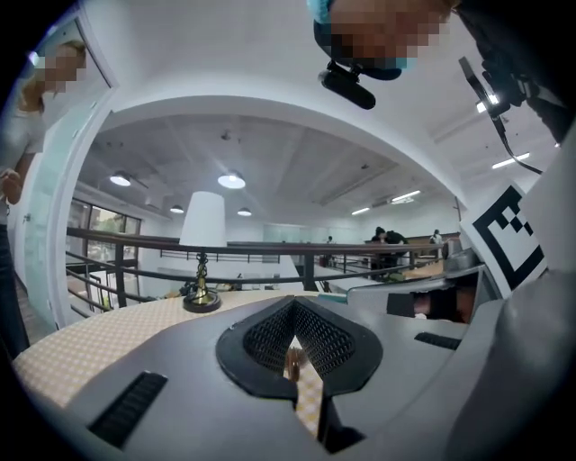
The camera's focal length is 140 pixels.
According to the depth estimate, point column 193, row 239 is 33 cm from the camera.
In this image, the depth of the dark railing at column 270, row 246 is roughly 78 cm.
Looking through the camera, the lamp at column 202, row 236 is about 35 cm away.
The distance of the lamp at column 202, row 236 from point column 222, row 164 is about 440 cm.
